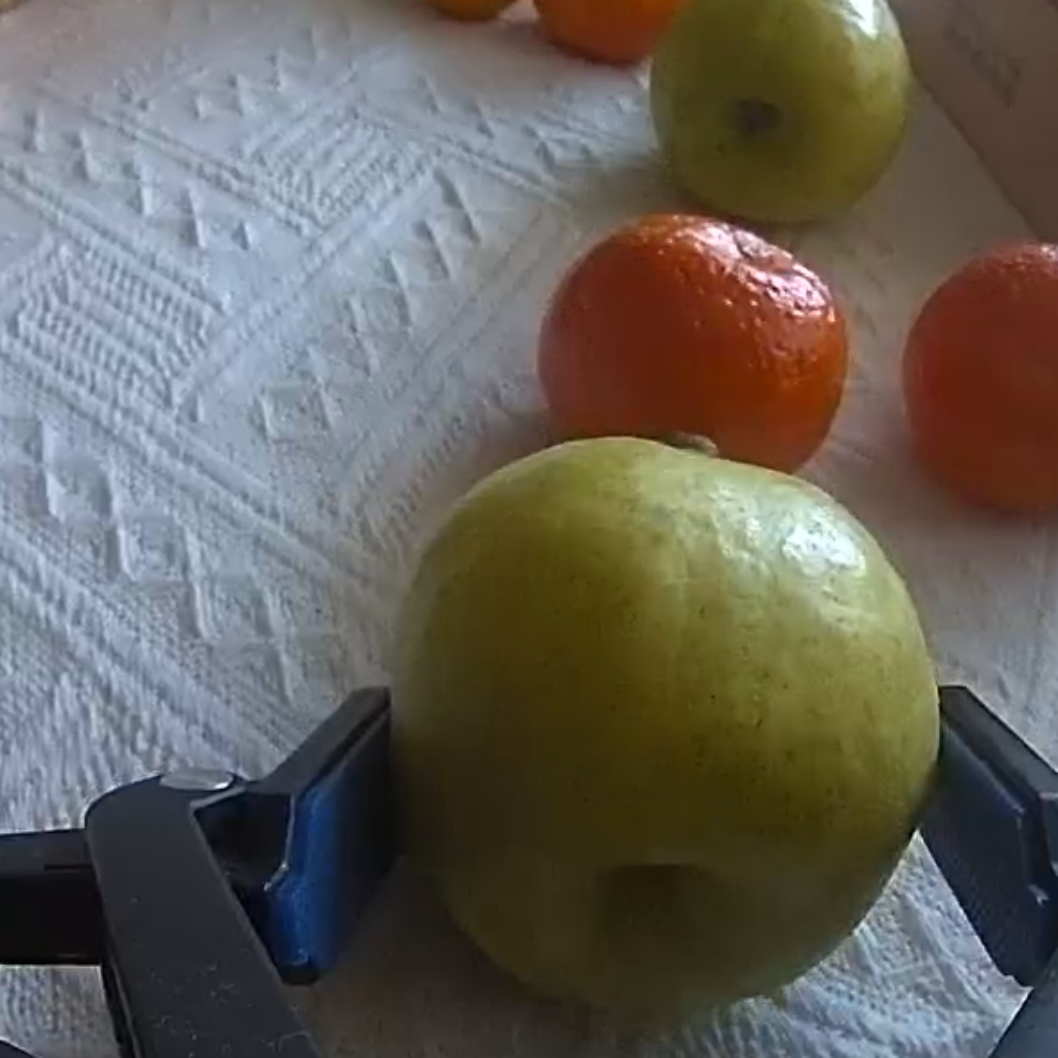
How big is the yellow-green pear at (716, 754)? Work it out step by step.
Physical size ≈ 4.9 cm
Edges: (397, 654), (918, 817)
Size in pixels = √((918 − 397)² + (817 − 654)²) = 546 px
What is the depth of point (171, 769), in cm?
15.9
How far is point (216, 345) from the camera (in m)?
0.228
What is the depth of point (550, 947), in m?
0.116
